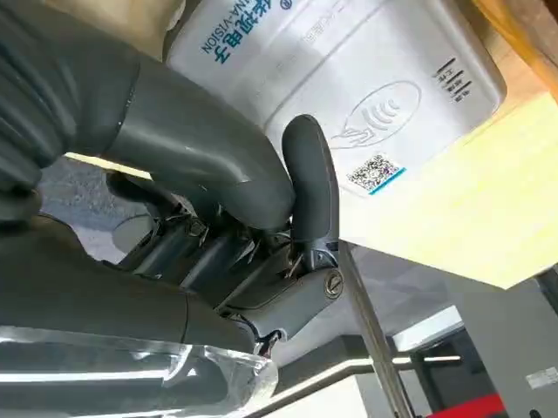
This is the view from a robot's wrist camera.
Operator: What margin of depth does the point at (486, 148) have over the point at (330, 24) (centimetres)?
Robot: 12.3
Operator: Give me the depth of the point at (213, 30). In centimetres, please.
Robot: 11.8
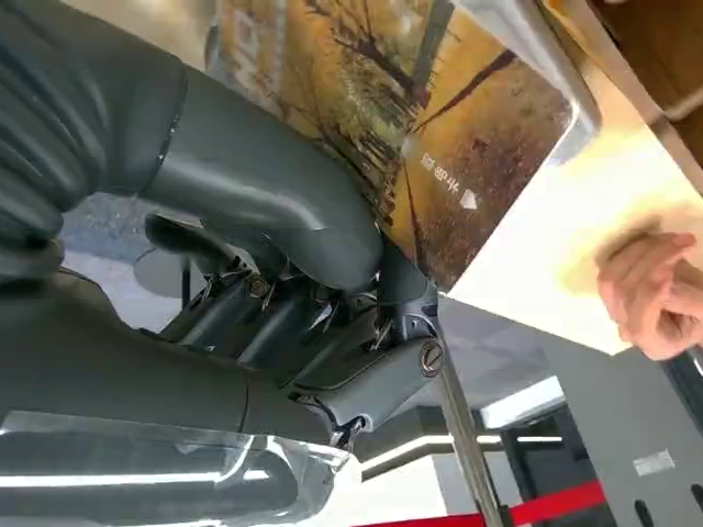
Operator: What margin of depth does the point at (593, 266) have over the point at (602, 223) (centimetres)?
Robot: 4.3
Operator: Give me the depth of the point at (532, 256). In centimetres, please.
Robot: 30.4
